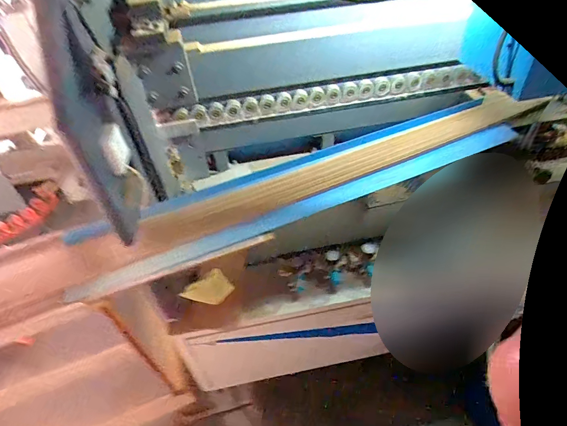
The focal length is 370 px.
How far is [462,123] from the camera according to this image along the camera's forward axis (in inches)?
47.27

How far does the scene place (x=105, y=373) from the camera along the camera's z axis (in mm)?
1414

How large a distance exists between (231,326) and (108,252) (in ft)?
1.247

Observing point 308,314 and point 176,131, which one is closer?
point 308,314

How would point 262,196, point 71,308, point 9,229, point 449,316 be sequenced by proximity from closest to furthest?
point 71,308, point 262,196, point 449,316, point 9,229

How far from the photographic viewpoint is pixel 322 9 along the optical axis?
112.9cm

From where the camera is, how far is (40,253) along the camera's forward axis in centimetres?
89.8

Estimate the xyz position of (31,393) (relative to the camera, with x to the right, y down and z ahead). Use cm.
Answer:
(-89.1, 63.7, 129.6)

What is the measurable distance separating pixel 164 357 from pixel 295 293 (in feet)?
1.500

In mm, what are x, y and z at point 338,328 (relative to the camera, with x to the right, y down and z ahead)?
(170, 360, 1139)

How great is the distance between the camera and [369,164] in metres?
1.065

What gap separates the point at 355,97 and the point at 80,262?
103.1cm

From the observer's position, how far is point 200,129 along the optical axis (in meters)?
1.278

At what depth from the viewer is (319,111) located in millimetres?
1331

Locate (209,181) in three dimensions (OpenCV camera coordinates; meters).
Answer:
(-0.288, -0.122, 1.423)

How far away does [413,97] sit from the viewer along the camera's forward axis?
140.2 centimetres

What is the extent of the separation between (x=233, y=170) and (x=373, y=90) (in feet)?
1.970

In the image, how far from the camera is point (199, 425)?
1.303 m

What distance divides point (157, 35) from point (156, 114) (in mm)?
260

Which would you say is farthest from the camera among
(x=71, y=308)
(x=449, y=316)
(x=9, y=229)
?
(x=9, y=229)

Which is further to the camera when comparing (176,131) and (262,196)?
(176,131)

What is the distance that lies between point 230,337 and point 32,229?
2.856 ft

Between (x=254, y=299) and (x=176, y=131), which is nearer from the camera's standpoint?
(x=254, y=299)
